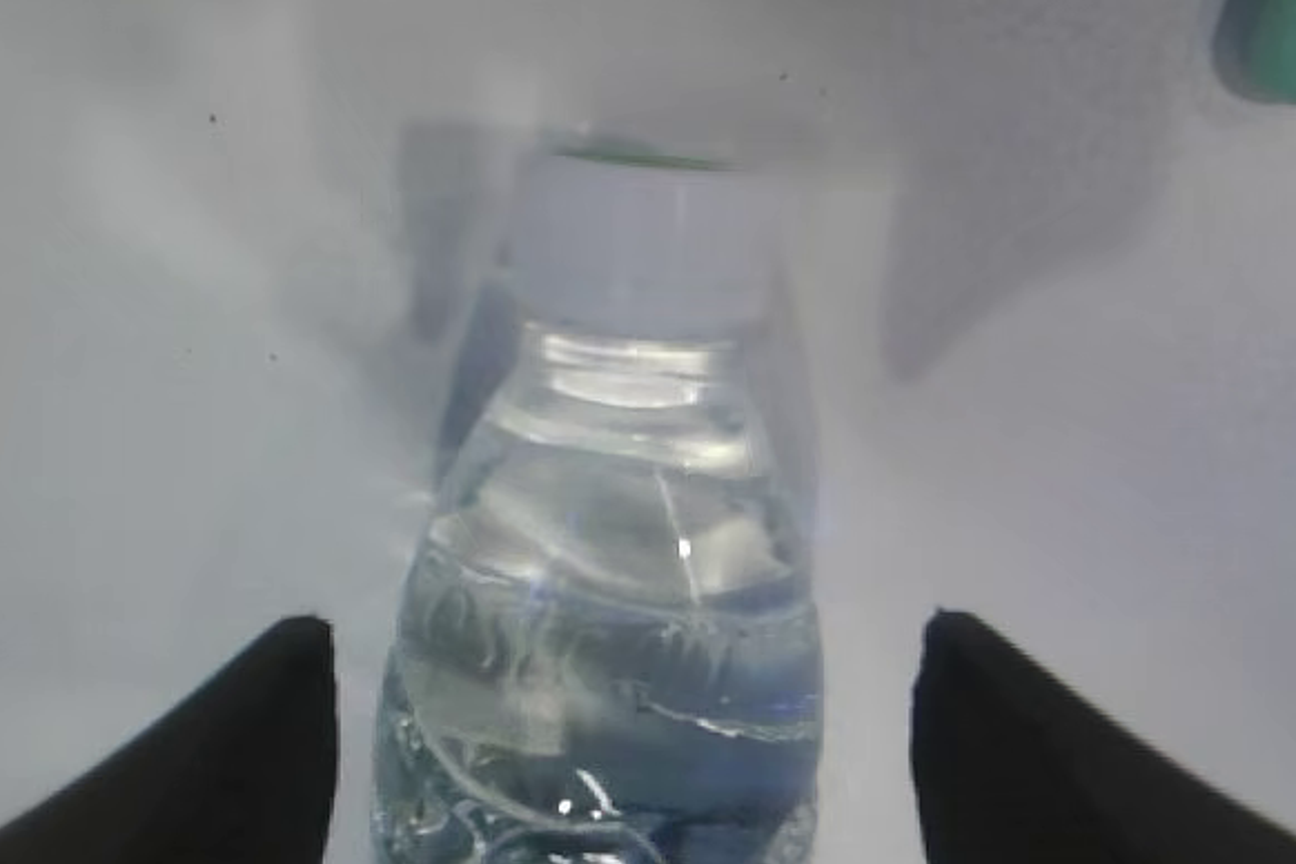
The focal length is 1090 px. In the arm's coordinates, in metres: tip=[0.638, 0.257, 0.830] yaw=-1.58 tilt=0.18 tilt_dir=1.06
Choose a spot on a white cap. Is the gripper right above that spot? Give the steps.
White cap: pixel (658, 250)
Where the gripper would land: (673, 511)
Offset right in the picture ≈ 0.001 m
Offset up in the picture ≈ 0.046 m
Picture right, in the arm's axes = (cos(yaw), sin(yaw)) = (cos(-1.58), sin(-1.58)) = (-0.009, -1.000)
Picture up, in the arm's axes = (-sin(yaw), cos(yaw)) = (1.000, -0.009)
Move = offset right * picture right + offset up * picture up = 0.001 * (-0.009, -1.000) + 0.046 * (1.000, -0.009) = (0.046, -0.001) m
New position = tip + move = (0.638, 0.257) + (0.046, -0.001) = (0.684, 0.256) m
Length of the move = sqrt(0.046^2 + (-0.001)^2) = 0.046 m
Lined up (within 0.02 m)? 0.046 >= 0.02, so no
